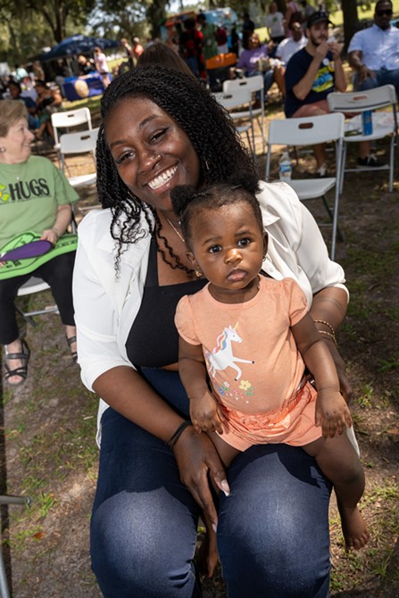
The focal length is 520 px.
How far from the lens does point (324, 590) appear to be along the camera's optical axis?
1.59 meters

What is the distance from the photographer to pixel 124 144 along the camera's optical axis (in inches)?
74.9

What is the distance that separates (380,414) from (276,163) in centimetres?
592

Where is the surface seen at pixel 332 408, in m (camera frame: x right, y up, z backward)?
(0.41, -0.34, -1.60)

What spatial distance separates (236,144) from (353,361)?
6.69ft

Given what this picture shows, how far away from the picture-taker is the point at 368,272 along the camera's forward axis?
470 cm

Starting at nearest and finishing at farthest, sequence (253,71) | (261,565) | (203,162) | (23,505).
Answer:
(261,565), (203,162), (23,505), (253,71)

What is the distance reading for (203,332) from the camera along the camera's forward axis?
173 cm

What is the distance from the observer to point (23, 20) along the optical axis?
1203 inches

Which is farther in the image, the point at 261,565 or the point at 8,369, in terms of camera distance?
the point at 8,369

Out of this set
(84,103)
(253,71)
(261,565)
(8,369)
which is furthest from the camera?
(84,103)

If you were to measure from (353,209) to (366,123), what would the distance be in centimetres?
102

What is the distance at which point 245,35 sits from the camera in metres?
13.2

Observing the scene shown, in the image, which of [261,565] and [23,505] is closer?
[261,565]

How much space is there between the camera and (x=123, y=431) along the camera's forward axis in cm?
197

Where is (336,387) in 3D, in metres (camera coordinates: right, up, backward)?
(0.43, -0.28, -1.65)

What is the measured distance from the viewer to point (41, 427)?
3.68 meters

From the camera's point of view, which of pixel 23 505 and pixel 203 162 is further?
pixel 23 505

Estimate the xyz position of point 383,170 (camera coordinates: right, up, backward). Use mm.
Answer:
(2475, 1724, -7012)

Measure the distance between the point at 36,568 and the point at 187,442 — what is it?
142 centimetres

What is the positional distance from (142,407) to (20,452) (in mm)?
1941

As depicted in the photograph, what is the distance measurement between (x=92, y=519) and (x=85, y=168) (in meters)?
9.23

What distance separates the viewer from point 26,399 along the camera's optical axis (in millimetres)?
4051
